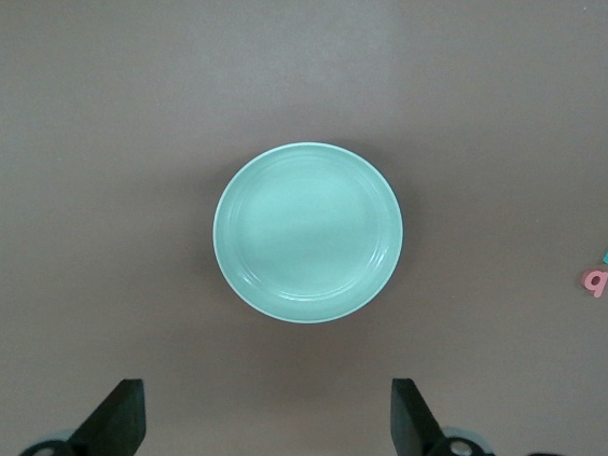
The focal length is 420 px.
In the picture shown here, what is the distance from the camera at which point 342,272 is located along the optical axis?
46.7 centimetres

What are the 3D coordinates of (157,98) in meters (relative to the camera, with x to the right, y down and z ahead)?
(-0.147, -0.130, 0.417)

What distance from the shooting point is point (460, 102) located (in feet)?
1.41

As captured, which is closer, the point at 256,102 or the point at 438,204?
the point at 256,102

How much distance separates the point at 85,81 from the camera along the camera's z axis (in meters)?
0.41

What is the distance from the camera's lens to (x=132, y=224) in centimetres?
45.2

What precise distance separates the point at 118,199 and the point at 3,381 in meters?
0.28

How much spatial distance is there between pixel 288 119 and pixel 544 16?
0.879 feet

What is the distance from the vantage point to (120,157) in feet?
1.42

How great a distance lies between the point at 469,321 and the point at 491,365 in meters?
0.07

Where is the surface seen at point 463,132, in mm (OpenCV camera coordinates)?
(165, -100, 437)

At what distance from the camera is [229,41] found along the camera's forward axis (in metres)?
0.40

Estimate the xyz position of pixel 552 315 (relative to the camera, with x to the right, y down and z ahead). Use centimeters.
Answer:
(29.6, 10.4, 50.0)

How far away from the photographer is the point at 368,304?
19.19 inches

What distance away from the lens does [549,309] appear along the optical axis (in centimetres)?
49.8

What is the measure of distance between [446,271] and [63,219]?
43.1cm

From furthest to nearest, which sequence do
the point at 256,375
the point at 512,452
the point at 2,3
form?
1. the point at 512,452
2. the point at 256,375
3. the point at 2,3

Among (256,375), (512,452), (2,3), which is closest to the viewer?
(2,3)

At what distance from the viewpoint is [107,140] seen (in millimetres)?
426

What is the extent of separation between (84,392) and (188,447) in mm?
149

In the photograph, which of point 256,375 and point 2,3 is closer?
point 2,3

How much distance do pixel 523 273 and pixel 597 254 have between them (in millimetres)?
86

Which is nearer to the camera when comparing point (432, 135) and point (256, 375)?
point (432, 135)
